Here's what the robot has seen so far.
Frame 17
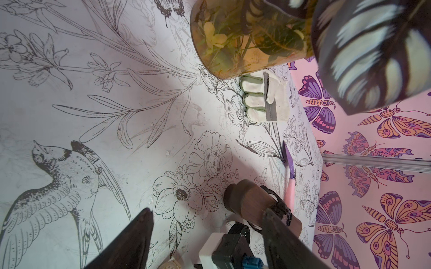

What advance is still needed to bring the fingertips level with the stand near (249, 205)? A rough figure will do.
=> 8 centimetres.
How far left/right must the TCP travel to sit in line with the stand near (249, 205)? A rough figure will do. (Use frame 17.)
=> Right 6 centimetres.
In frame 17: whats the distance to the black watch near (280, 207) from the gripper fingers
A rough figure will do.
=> 21 centimetres.
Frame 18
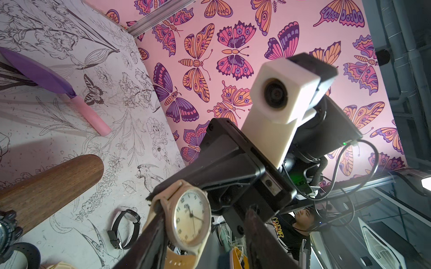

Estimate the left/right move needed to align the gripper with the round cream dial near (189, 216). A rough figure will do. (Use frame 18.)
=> Left 1 centimetre.
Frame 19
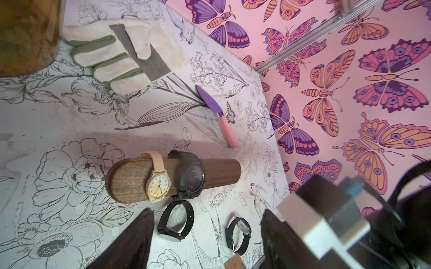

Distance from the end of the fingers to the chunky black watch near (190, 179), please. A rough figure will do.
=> 13 centimetres.
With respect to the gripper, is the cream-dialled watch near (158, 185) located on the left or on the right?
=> Left.
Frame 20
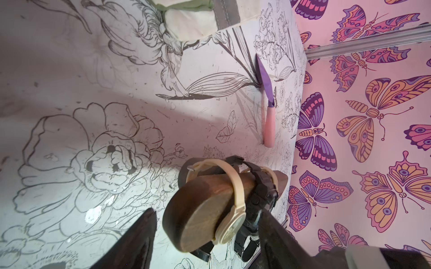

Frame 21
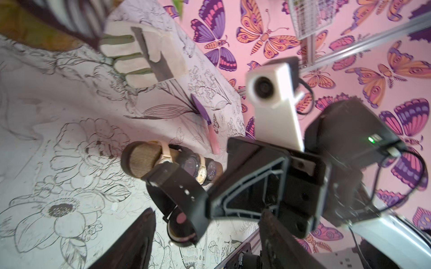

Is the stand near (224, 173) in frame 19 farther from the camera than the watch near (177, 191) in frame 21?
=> Yes.
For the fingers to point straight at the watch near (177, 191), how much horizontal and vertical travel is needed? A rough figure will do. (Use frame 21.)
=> Left 2 centimetres, up 1 centimetre.
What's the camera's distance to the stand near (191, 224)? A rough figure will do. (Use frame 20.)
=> 9 centimetres.
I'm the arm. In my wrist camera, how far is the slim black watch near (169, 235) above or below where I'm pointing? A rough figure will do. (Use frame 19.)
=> Down 16 centimetres.
